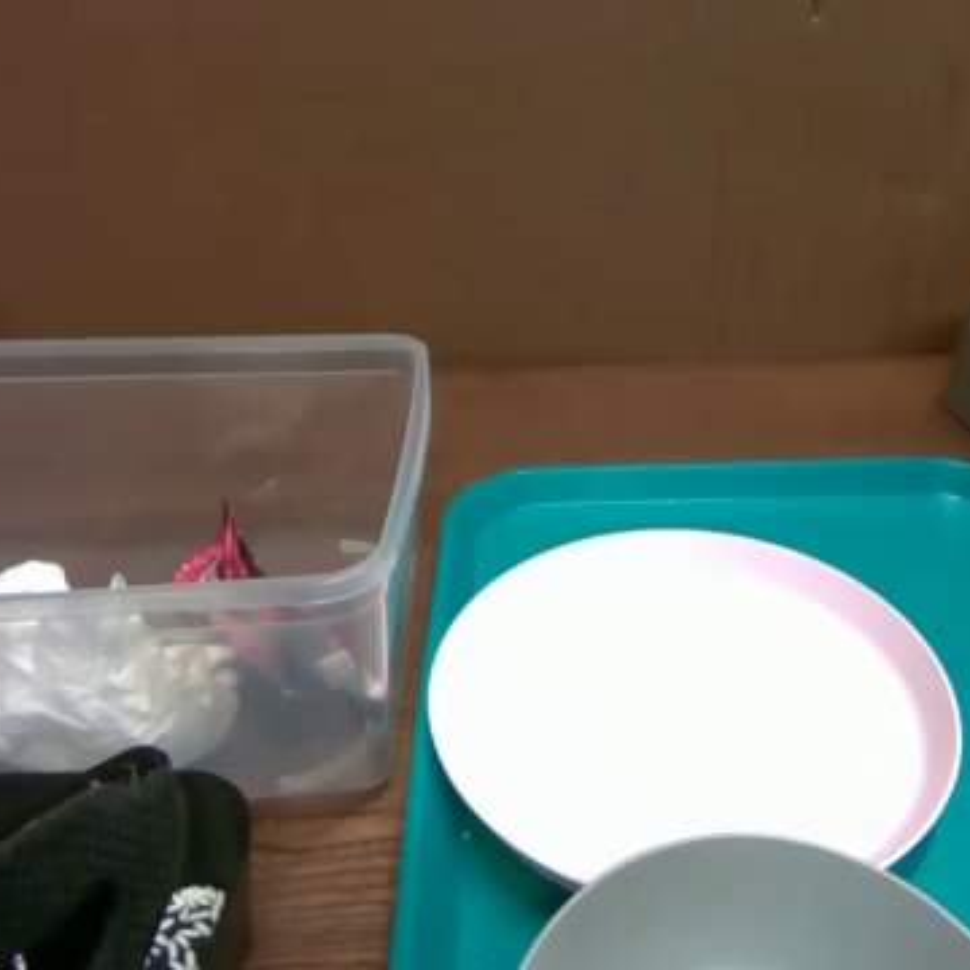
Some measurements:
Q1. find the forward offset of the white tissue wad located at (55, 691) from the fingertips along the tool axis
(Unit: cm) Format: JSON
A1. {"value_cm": 12.3}

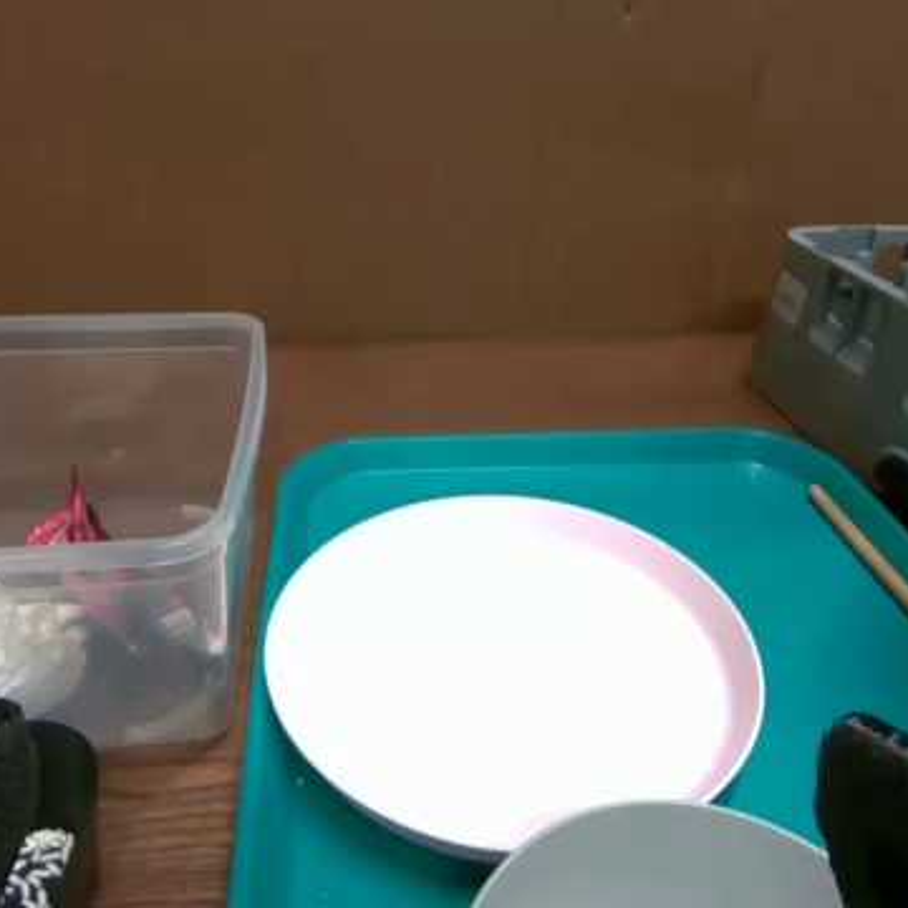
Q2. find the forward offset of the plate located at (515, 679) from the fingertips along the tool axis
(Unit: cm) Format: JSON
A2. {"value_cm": 17.6}

